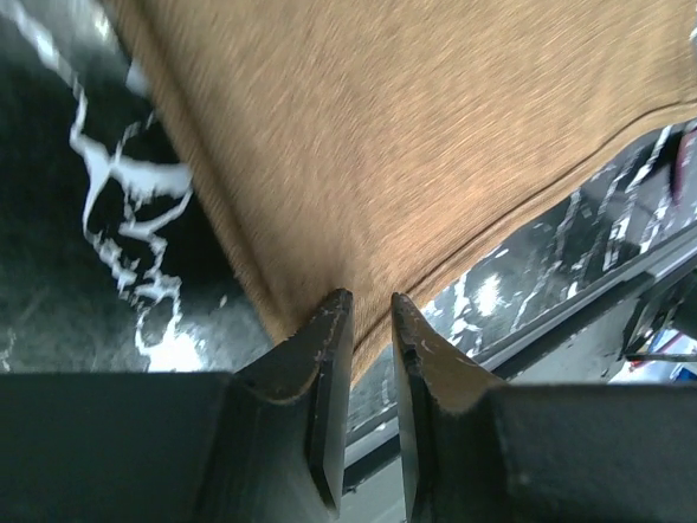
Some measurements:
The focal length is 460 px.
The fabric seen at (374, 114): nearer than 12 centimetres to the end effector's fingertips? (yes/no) Yes.
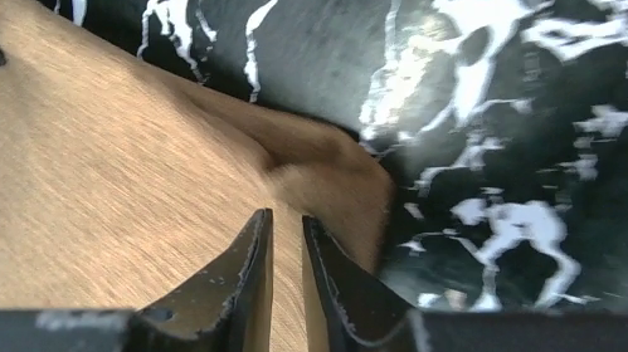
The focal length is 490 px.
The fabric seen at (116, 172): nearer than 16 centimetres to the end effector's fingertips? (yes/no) Yes.
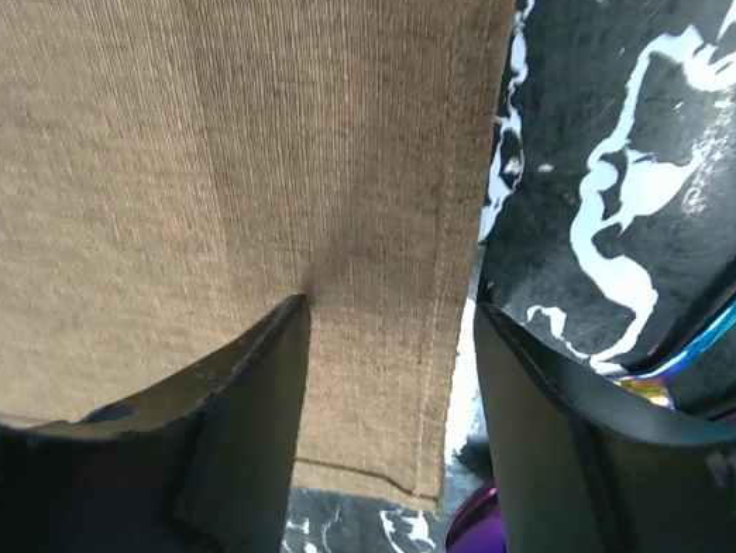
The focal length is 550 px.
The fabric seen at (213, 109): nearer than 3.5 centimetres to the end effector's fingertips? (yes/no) No.
